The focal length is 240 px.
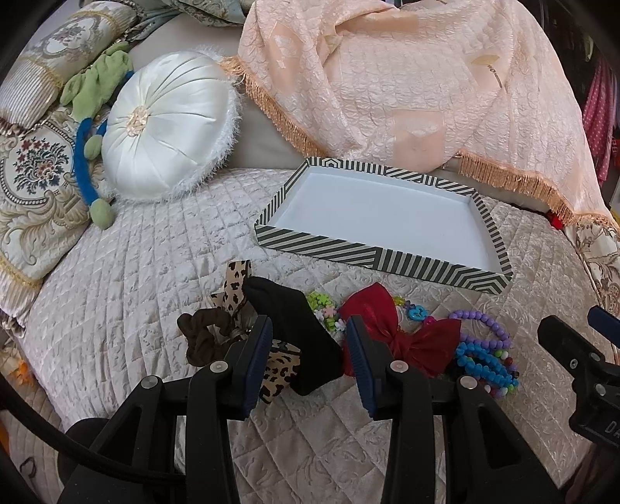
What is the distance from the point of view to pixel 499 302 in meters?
0.229

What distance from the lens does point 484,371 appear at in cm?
15.2

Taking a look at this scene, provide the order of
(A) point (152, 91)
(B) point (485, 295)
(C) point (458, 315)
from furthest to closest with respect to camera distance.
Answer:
(A) point (152, 91), (B) point (485, 295), (C) point (458, 315)

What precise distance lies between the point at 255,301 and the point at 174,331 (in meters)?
0.113

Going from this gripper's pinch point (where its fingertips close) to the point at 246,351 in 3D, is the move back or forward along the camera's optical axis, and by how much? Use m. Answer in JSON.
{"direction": "back", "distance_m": 0.045}

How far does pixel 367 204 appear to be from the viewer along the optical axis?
369mm

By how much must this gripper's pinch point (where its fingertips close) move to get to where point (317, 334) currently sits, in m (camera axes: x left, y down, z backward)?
(-0.006, 0.025, -0.055)

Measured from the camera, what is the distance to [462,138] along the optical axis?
0.336 meters

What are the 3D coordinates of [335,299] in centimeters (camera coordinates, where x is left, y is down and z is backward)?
(-2.7, 4.1, -24.9)

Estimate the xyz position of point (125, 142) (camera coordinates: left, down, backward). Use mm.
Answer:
(401, -255, -353)

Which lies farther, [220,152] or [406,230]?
[220,152]

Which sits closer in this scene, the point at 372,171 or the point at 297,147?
the point at 372,171

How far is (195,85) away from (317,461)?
57.2cm

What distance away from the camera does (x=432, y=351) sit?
16.7 centimetres

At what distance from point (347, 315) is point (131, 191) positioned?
49.9 cm

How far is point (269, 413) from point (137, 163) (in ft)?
1.605

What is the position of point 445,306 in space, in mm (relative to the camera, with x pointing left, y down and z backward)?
(-153, 52, -234)

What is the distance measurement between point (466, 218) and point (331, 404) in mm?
364

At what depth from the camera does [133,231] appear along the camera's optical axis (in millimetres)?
355

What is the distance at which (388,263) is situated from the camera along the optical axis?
25.8 cm

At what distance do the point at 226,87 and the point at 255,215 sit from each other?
0.286m

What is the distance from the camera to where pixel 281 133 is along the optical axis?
468mm

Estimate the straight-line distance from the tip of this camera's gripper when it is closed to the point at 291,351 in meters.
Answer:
0.042

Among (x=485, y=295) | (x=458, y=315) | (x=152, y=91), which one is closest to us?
(x=458, y=315)

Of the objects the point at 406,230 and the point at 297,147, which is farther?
the point at 297,147

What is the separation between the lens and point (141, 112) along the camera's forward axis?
1.098ft

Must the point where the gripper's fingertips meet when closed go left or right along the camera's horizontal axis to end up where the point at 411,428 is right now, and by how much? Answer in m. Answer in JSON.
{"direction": "right", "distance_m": 0.027}
